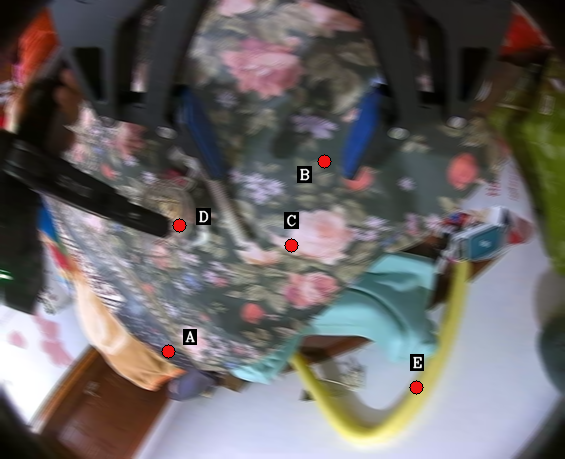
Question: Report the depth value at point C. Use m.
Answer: About 0.172 m

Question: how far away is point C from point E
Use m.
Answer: About 0.623 m

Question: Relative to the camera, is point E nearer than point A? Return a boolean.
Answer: False

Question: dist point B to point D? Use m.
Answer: About 0.161 m

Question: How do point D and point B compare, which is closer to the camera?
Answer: Point B

